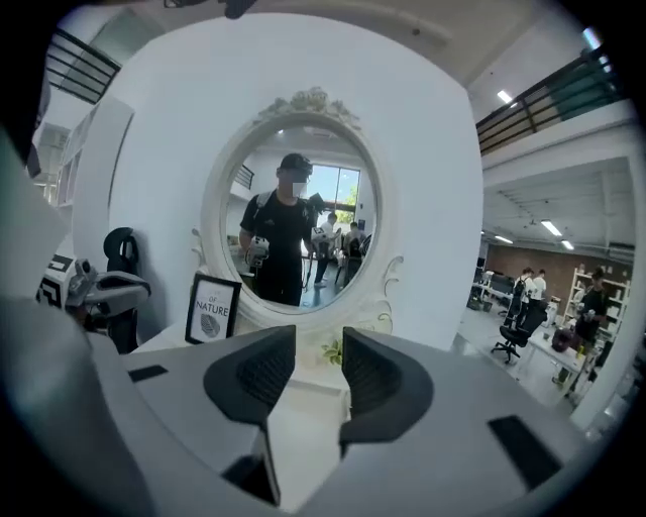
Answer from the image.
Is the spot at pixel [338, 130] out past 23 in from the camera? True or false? false
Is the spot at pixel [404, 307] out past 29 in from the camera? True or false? false
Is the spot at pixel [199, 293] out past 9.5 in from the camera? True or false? true
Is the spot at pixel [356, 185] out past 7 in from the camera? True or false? true
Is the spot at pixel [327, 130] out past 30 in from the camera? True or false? false
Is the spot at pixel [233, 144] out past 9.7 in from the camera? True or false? true
